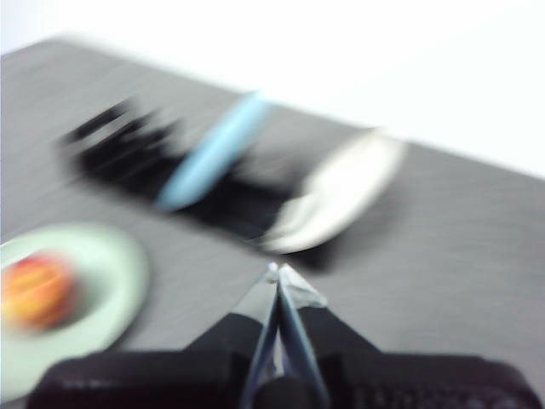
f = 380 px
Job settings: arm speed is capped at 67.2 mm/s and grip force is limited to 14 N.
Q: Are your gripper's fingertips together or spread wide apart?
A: Together
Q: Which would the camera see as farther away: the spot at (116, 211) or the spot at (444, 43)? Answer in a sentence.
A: Of the spot at (116, 211) and the spot at (444, 43), the one sitting further away is the spot at (444, 43).
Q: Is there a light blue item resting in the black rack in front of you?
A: Yes, there is.
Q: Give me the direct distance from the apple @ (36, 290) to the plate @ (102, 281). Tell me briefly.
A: From the apple @ (36, 290) to the plate @ (102, 281) it is 3.5 inches.
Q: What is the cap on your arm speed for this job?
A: Your arm speed is capped at 67.2 mm/s.
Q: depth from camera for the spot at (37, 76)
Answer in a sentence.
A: The spot at (37, 76) appears at a camera distance of 30.9 inches.
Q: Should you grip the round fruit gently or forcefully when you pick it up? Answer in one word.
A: Gently
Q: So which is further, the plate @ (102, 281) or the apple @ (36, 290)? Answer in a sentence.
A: Between the plate @ (102, 281) and the apple @ (36, 290), the greater distance from the camera belongs to the plate.
